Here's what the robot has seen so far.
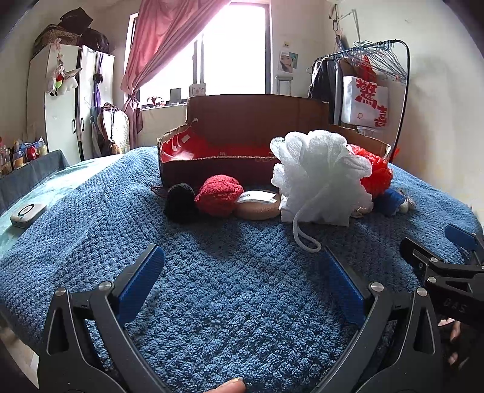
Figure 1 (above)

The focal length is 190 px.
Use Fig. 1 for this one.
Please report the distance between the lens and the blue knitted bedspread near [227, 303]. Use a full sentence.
The distance between the lens and the blue knitted bedspread near [227, 303] is 9.0 cm.
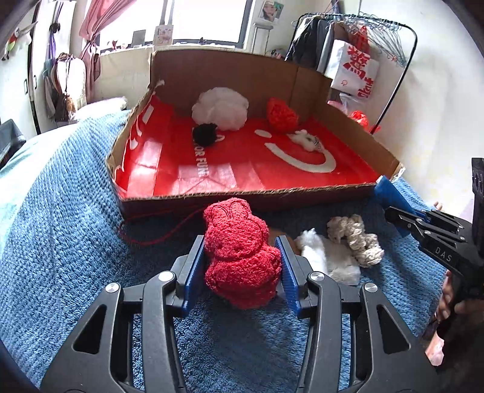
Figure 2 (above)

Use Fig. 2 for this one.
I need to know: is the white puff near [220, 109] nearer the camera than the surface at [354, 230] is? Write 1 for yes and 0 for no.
0
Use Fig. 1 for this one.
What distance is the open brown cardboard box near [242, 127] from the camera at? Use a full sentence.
The open brown cardboard box near [242, 127] appears at a camera distance of 44.8 cm.
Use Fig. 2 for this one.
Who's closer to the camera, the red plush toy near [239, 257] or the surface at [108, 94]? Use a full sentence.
In the comparison between the red plush toy near [239, 257] and the surface at [108, 94], the closer to the camera is the red plush toy near [239, 257].
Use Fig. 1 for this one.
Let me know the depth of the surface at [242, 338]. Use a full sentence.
The estimated depth of the surface at [242, 338] from the camera is 7.1 cm.
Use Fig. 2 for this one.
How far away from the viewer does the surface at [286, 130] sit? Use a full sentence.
Measured from the camera, the surface at [286, 130] is 33.5 cm away.
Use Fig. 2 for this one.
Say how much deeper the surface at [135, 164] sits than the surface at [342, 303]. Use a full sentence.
The extra depth of the surface at [135, 164] over the surface at [342, 303] is 10.3 cm.
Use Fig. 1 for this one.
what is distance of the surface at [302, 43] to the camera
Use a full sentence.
The depth of the surface at [302, 43] is 151.4 cm.
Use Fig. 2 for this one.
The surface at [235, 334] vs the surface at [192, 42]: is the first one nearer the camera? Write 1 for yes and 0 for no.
1
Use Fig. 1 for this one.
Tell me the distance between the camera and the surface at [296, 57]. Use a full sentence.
The camera is separated from the surface at [296, 57] by 159.2 cm.
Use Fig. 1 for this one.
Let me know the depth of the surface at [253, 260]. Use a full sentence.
In camera coordinates, the surface at [253, 260] has a depth of 12.4 cm.
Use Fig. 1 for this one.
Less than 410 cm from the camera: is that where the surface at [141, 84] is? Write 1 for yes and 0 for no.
1
